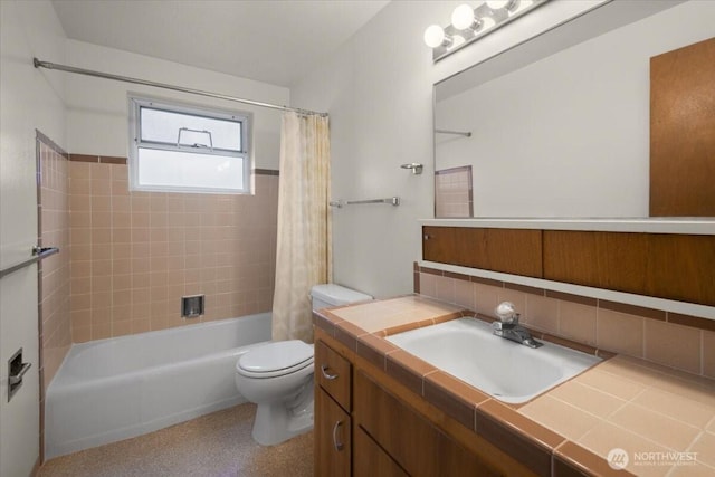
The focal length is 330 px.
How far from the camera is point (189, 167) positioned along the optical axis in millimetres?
2725

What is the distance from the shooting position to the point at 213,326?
2.71m

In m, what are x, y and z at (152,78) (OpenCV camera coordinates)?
(-1.56, -1.21, 2.48)

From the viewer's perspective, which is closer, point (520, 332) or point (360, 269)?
point (520, 332)

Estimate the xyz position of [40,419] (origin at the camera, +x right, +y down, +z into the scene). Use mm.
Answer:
(-1585, 906, 1631)

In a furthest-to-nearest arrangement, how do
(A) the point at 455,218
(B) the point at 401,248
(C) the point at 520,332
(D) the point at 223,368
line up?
(D) the point at 223,368 → (B) the point at 401,248 → (A) the point at 455,218 → (C) the point at 520,332

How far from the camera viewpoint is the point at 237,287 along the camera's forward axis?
9.34 feet

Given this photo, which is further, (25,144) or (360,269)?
(360,269)

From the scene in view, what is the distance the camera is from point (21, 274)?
1415mm

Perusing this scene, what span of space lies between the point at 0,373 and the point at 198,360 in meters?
0.96

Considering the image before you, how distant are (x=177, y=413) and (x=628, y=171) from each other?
97.7 inches

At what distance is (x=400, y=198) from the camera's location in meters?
1.80

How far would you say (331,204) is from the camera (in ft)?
7.93

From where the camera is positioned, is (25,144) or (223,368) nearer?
(25,144)

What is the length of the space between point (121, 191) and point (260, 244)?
110cm

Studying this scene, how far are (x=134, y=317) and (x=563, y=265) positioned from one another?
2783 millimetres

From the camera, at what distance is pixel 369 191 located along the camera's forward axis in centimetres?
205

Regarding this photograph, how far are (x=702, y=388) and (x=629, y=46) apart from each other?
0.91 metres

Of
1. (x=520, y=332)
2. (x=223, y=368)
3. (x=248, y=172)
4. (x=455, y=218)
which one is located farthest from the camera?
(x=248, y=172)

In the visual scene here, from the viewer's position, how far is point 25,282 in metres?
1.45

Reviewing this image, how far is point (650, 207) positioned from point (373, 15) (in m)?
1.77

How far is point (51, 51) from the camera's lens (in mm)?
1885

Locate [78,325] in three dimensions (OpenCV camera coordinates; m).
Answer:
(-1.95, 0.61, 2.28)
